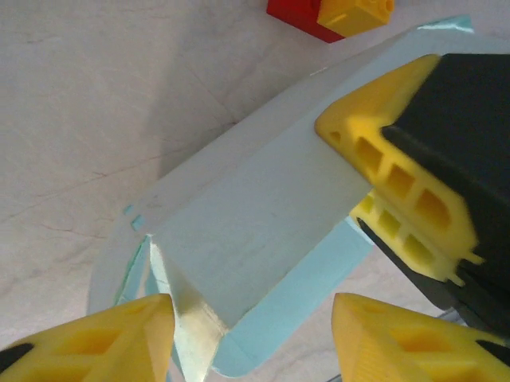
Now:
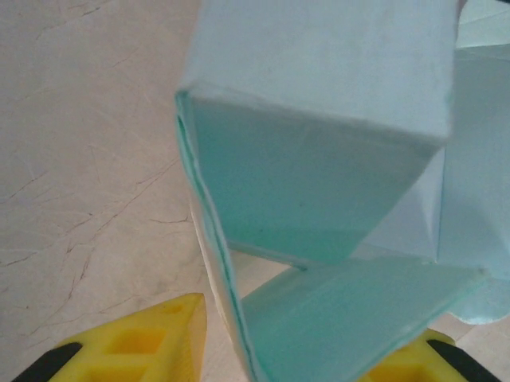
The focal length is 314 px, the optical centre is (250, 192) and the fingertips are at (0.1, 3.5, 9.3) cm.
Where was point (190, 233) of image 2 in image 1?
[72, 240]
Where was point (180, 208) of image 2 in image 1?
[69, 221]
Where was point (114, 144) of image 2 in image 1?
[26, 162]
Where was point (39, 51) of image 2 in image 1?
out of view
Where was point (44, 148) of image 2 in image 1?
out of view
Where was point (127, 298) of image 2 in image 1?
[5, 276]
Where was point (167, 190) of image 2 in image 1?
[62, 206]
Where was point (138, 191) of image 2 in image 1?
[36, 202]
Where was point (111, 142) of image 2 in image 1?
[24, 160]
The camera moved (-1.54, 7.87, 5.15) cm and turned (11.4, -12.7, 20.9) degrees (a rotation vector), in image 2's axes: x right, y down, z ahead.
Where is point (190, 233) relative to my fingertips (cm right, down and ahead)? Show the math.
Same point in image 1: (72, 240)
Lens distortion: small
With the camera's turn undone = (72, 240) rotated by (-11.4, 12.7, -20.9) degrees = (183, 347)
Disparity in y = 347 - 233 = 114 px
Pixels from centre = 347 - 192 = 155 px
Depth = (focal length * move down - pixels from centre * move ahead) / disparity = (314 * 7.87 - 155 * 5.15) / 114 = (2471.18 - 798.25) / 114 = 1672.93 / 114 = 14.7 cm
Right of the camera = (x - centre x) * depth / focal length = (190 - 250) * 14.7 / 314 = -2.8 cm
Down from the camera = (y - centre y) * depth / focal length = (233 - 192) * 14.7 / 314 = 1.9 cm
Offset = (right, down, depth) - fingertips = (-2.8, 1.9, 14.7) - (0.1, 3.5, 9.3) = (-2.9, -1.6, 5.4) cm
If I closed now, would that point be between the fingertips? no
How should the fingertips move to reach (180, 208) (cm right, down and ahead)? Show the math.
Same point in image 1: (69, 221)
Lens distortion: small
With the camera's turn undone = (69, 221) rotated by (-11.4, 12.7, -20.9) degrees = (176, 329)
Disparity in y = 329 - 208 = 121 px
Pixels from centre = 329 - 192 = 137 px
Depth = (focal length * move down - pixels from centre * move ahead) / disparity = (314 * 7.87 - 137 * 5.15) / 121 = (2471.18 - 705.55) / 121 = 1765.63 / 121 = 14.6 cm
Right of the camera = (x - centre x) * depth / focal length = (180 - 250) * 14.6 / 314 = -3.3 cm
Down from the camera = (y - centre y) * depth / focal length = (208 - 192) * 14.6 / 314 = 0.7 cm
Offset = (right, down, depth) - fingertips = (-3.3, 0.7, 14.6) - (0.1, 3.5, 9.3) = (-3.4, -2.8, 5.3) cm
If I closed now, would that point be between the fingertips? no
